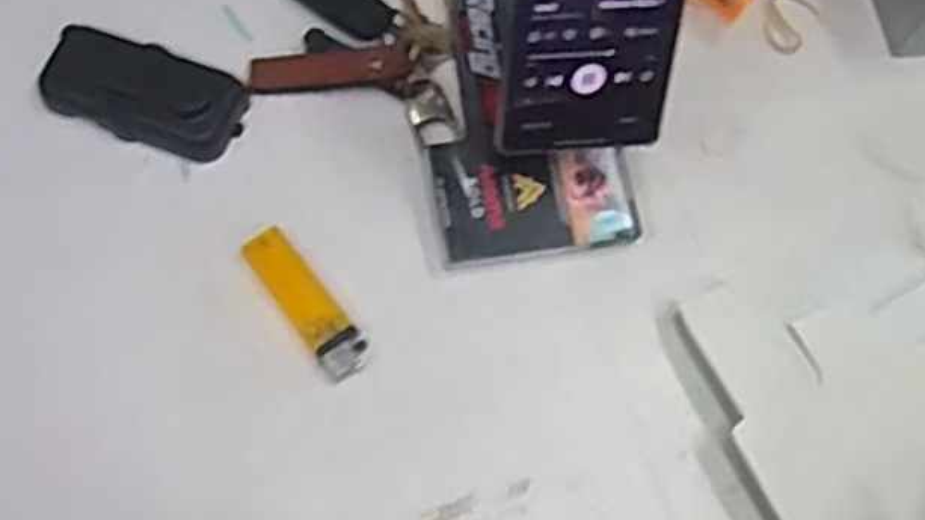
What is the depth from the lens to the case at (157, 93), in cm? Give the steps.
Opposite edges: (49, 56), (241, 132)
Actual span across the view ≈ 10.8 cm
Apparent span = √((241 - 49)² + (132 - 56)²) = 206 px
Focal length ≈ 990 px
Depth = focal length · actual span / apparent span = 990 · 10.8 / 206 = 51.9 cm
